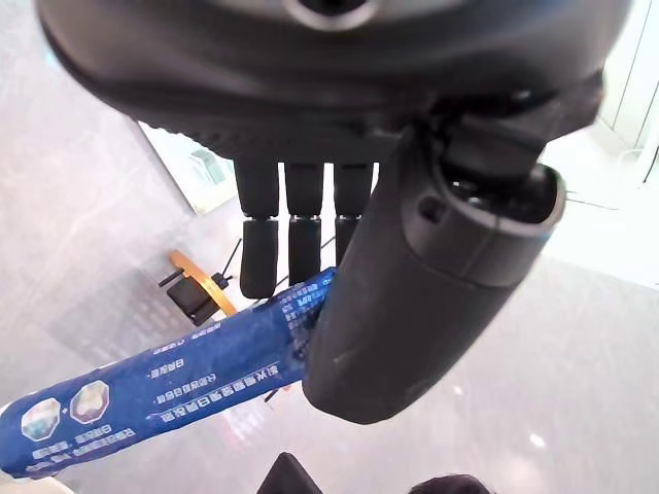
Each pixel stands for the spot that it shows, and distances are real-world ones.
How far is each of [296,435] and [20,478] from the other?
0.695 meters

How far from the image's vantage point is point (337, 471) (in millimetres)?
754

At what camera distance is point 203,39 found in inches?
1.66

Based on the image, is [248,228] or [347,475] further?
[347,475]

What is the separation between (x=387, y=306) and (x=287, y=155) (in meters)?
0.050

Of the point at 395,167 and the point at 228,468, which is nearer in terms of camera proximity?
the point at 395,167

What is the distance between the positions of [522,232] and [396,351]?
3.2 cm

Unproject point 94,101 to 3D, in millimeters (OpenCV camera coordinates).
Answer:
(-246, -165, 322)

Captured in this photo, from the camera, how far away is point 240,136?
64 mm

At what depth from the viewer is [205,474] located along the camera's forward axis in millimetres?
613

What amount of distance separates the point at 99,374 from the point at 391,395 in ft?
0.414

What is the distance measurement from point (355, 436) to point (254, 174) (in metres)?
0.819

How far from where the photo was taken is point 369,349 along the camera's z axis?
6.6cm

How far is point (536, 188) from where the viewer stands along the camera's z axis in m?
0.053

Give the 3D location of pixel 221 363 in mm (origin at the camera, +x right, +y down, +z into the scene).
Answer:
(-41, 39, 118)

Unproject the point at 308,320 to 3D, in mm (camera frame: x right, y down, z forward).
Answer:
(-9, 24, 122)

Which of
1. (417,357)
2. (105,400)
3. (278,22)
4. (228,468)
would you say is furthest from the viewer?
(228,468)

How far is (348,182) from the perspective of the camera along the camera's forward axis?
0.132 m

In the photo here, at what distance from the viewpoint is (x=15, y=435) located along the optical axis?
11.7cm

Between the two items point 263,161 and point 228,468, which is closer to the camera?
point 263,161

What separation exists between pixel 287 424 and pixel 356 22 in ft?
2.639

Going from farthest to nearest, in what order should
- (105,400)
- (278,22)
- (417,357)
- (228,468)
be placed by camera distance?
(228,468) → (105,400) → (417,357) → (278,22)

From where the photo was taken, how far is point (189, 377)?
0.118 metres
